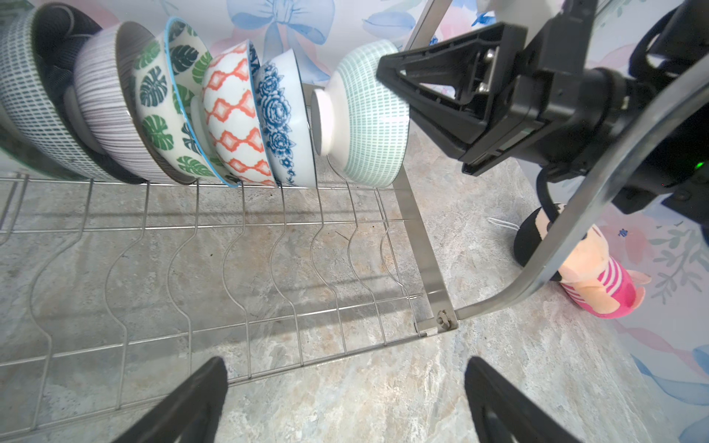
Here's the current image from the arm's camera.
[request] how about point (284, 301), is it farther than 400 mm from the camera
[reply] Nope
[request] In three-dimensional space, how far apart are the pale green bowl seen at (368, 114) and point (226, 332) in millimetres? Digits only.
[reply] 213
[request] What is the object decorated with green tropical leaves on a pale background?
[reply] It is a bowl.
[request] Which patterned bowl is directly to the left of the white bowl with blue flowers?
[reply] The white bowl with the red-orange pattern is directly to its left.
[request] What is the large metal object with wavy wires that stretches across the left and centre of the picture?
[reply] It is a wire dish rack.
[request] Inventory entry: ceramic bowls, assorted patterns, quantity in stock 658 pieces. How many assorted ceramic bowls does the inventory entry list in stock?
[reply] The entry lists 658 pieces in stock.
